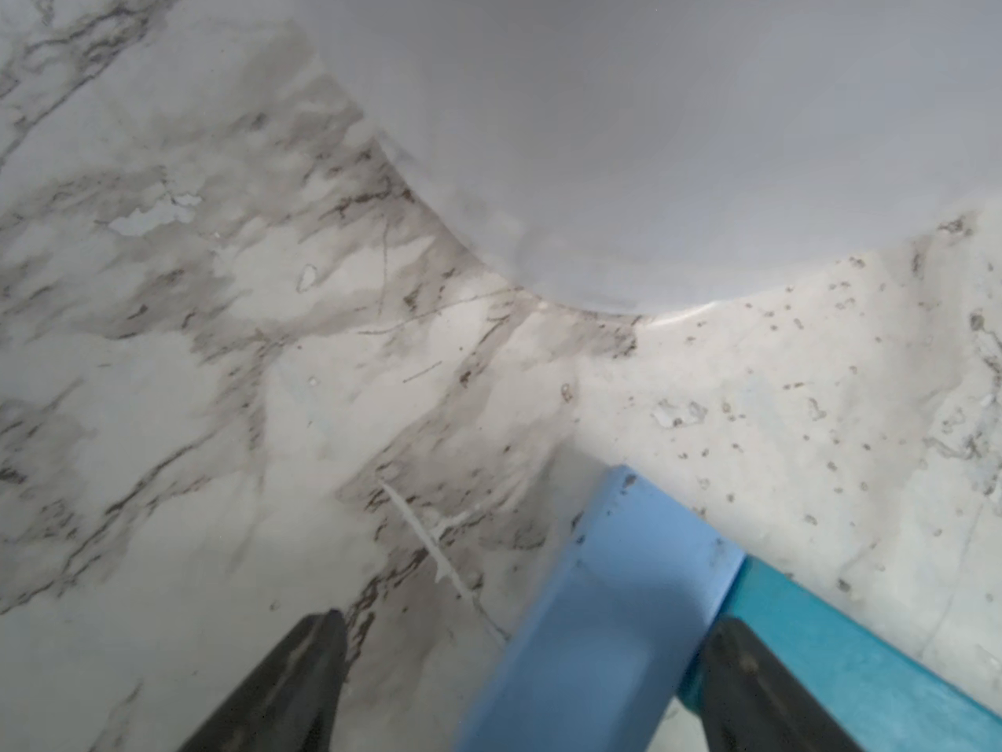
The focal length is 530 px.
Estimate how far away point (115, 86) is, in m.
0.140
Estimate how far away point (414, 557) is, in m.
0.116
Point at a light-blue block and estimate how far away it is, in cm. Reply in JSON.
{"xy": [557, 730], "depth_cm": 9.7}
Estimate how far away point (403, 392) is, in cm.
12.4
